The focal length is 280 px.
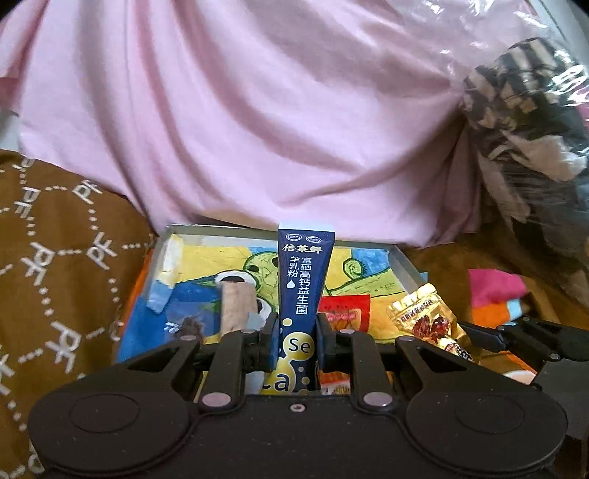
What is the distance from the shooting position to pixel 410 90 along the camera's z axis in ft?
1.287

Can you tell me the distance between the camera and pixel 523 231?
14.10 inches

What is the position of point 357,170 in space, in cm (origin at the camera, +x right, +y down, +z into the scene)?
(8.7, -12.3, 38.4)

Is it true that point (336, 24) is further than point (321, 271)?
Yes

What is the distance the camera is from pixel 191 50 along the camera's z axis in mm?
279

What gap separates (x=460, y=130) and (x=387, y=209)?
264 millimetres

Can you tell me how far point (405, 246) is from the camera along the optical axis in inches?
17.33

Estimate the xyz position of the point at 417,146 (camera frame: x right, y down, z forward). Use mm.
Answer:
(200, -180, 405)

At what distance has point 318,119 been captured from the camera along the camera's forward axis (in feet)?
1.166

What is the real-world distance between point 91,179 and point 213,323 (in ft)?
0.786

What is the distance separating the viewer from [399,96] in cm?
39.6

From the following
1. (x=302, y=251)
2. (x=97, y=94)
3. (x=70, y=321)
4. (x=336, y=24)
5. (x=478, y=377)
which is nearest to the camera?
(x=478, y=377)

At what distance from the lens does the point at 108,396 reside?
51mm

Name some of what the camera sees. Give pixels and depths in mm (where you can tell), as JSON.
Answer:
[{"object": "brown patterned cushion", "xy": [55, 265]}, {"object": "dark blue stick sachet", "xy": [303, 287], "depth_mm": 137}, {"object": "red packet", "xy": [344, 313], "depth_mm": 295}, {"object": "pink cloth", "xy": [258, 122], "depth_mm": 332}, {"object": "pale sausage stick", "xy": [237, 306], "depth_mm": 255}, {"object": "grey tray", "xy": [407, 267], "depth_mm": 394}]

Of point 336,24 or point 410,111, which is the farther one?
point 410,111

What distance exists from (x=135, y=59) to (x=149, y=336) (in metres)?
0.331

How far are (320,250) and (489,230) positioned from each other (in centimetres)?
56.7

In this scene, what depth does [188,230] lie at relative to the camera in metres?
0.342
